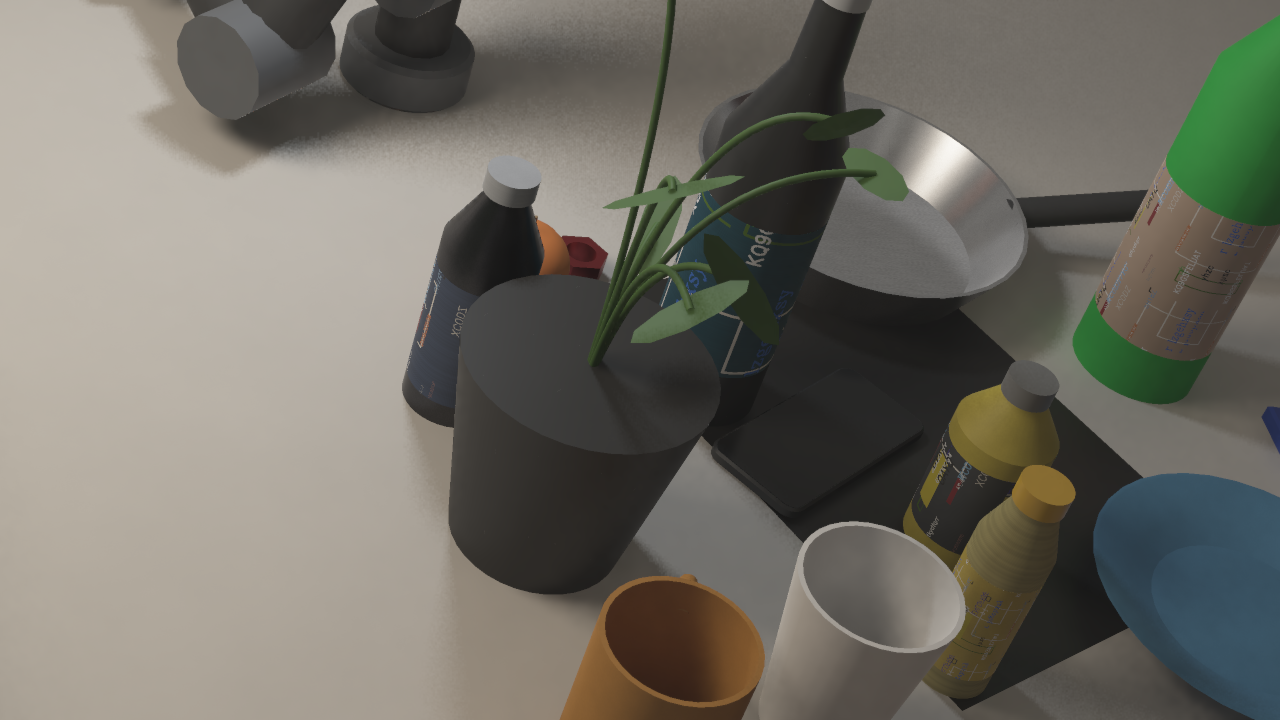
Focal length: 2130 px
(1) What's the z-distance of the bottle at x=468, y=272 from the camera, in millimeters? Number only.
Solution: 1168
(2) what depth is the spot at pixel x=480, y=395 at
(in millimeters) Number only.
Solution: 1075
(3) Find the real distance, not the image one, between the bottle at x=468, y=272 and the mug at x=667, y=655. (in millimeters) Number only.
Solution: 247
